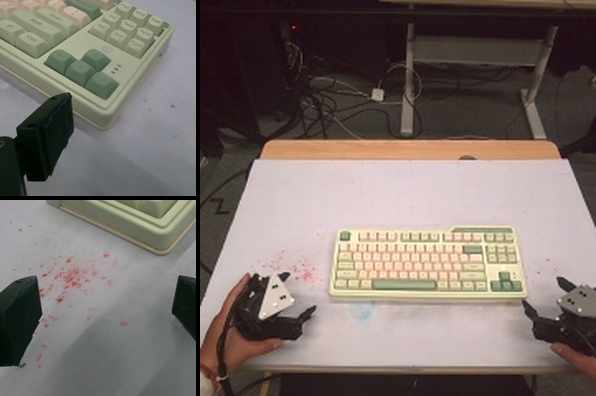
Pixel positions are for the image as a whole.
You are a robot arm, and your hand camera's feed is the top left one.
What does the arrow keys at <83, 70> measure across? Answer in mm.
17
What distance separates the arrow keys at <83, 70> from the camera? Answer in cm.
13.1
